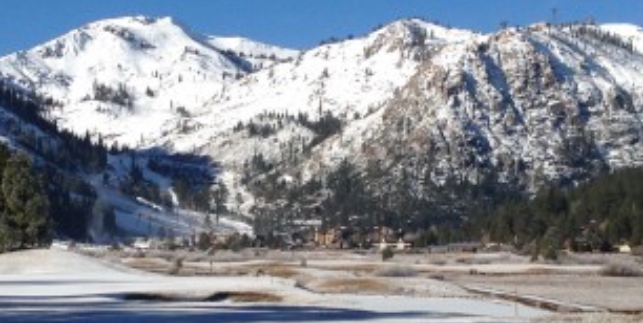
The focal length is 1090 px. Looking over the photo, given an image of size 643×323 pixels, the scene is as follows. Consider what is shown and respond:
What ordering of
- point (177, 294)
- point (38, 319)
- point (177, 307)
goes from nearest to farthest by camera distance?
point (38, 319) < point (177, 307) < point (177, 294)

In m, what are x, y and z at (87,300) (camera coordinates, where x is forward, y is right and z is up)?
(46.22, -10.04, -5.99)

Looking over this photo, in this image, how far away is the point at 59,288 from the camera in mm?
54772

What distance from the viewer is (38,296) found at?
160ft

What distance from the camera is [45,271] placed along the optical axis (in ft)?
222

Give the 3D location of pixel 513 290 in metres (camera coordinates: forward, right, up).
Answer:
(71.90, 12.57, -8.48)

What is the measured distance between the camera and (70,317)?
36902 millimetres

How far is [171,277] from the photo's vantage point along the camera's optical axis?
226 feet

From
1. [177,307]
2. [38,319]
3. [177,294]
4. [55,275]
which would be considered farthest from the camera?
[55,275]

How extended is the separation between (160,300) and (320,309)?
379 inches

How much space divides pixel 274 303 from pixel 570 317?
45.3 feet

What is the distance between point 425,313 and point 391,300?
9.56m

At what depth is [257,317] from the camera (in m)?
37.9

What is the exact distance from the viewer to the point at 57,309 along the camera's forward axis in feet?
134

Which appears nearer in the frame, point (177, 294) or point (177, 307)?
point (177, 307)

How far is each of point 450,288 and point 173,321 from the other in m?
33.1

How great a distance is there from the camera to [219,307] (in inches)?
1743

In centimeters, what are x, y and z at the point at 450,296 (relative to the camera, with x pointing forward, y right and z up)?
(5734, 675, -711)

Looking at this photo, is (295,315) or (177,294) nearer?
(295,315)

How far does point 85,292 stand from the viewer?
5198 cm

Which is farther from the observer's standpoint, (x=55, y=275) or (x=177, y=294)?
(x=55, y=275)

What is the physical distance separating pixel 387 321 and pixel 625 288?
144 feet

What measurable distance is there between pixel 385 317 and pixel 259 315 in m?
4.53
